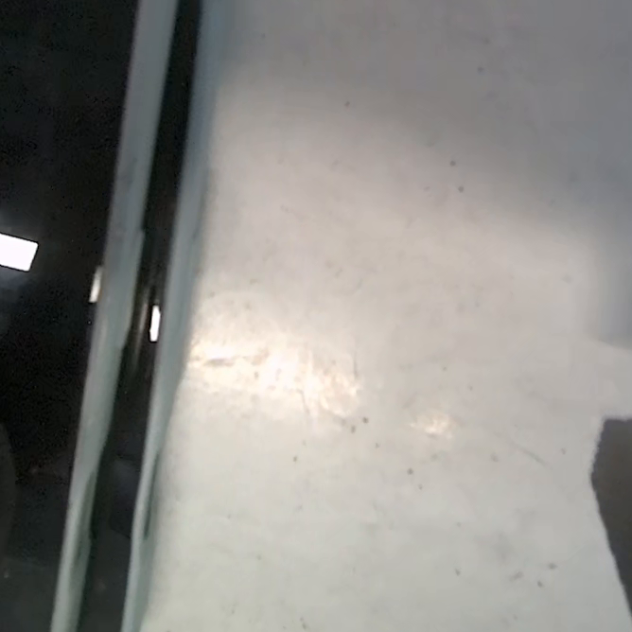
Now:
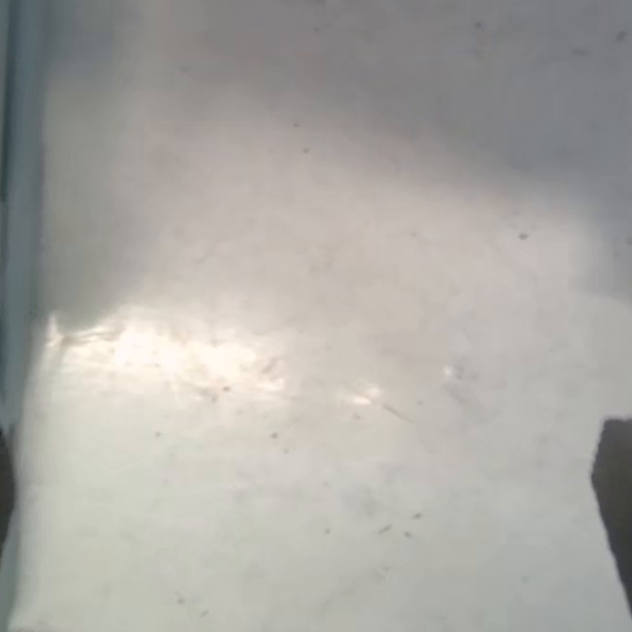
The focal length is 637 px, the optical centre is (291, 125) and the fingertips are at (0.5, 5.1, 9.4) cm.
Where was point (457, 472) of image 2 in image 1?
[596, 525]
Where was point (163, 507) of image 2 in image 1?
[294, 532]
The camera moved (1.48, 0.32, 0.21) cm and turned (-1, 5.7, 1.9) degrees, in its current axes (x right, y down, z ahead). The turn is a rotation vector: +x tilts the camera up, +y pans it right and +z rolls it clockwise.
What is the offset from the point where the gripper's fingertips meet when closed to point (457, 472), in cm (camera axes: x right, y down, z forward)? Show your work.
In image 1: (596, 525)
Lens distortion: small
With the camera's turn undone = (596, 525) rotated by (1, -5.7, -1.9) degrees = (531, 485)
Parallax in x = 531 - 457 = 74 px
Pixels from centre = 531 - 291 = 240 px
Depth = (focal length × move right - pixels from centre × move ahead) / parallax = (637 × 1.48 - 240 × 0.21) / 74 = (942.76 - 50.4) / 74 = 892.36 / 74 = 12.1 cm
Right of the camera ≈ 3.2 cm
Down from the camera ≈ 6.2 cm
Offset = (right, down, depth) - fingertips = (3.2, 6.2, 12.1) - (0.5, 5.1, 9.4) = (2.7, 1.1, 2.7) cm
Between the fingers? no
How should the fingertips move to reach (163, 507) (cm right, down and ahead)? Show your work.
In image 1: (294, 532)
Lens distortion: small
With the camera's turn undone = (294, 532) rotated by (1, -5.7, -1.9) degrees = (244, 519)
Parallax in x = 244 - 163 = 81 px
Pixels from centre = 244 - 291 = -47 px
Depth = (focal length × move right - pixels from centre × move ahead) / parallax = (637 × 1.48 - (-47) × 0.21) / 81 = (942.76 - (-9.87)) / 81 = 952.63 / 81 = 11.8 cm
Right of the camera ≈ -2.4 cm
Down from the camera ≈ 6.6 cm
Offset = (right, down, depth) - fingertips = (-2.4, 6.6, 11.8) - (0.5, 5.1, 9.4) = (-2.9, 1.5, 2.4) cm
Between the fingers? no
